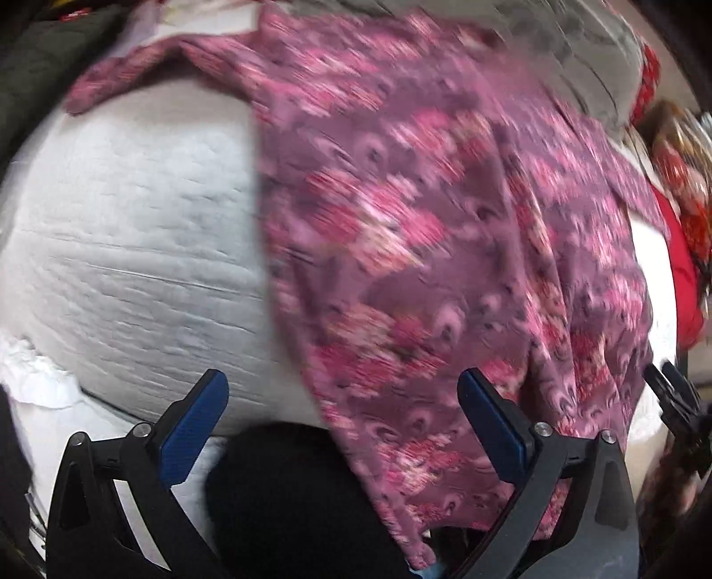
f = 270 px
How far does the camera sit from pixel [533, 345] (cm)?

The depth is 13.3 cm.

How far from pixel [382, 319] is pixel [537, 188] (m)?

0.155 m

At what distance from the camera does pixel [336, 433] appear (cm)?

About 12.9 cm from the camera.

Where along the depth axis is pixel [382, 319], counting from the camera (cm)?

Roughly 13.3 cm from the viewpoint.

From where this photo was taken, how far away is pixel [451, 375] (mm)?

Around 139 mm.

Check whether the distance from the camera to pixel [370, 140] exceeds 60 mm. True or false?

true

